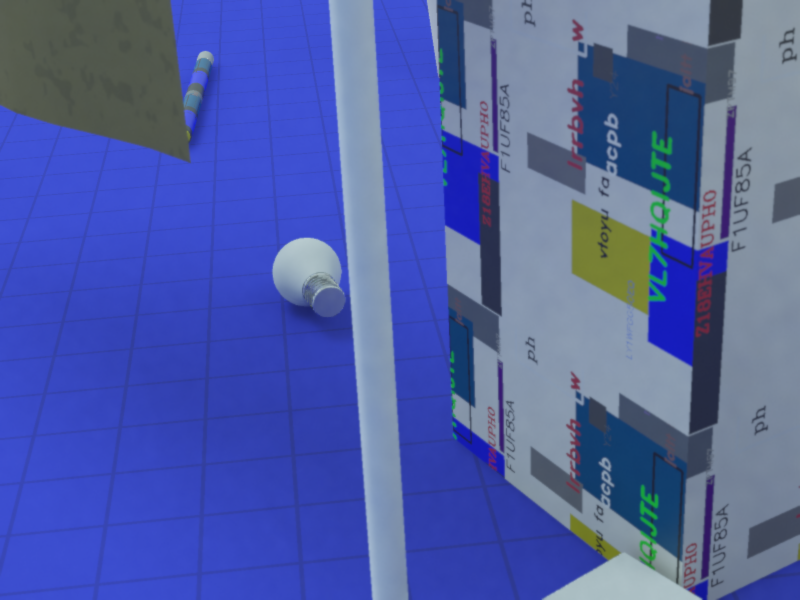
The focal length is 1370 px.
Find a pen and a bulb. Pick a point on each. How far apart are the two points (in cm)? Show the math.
Pen: pixel (197, 90), depth ≈ 69.1 cm
Bulb: pixel (310, 276), depth ≈ 46.2 cm
Offset in the image plane ≈ 12.2 cm
Depth offset = 69.1 - 46.2 = 22.9 cm
Straight-line distance = sqrt(offset in the image plane^2 + depth offset^2) = sqrt(12.2^2 + 22.9^2) = 25.9 cm
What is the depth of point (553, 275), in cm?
32.7
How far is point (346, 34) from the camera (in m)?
0.207
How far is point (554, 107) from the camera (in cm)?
30.8
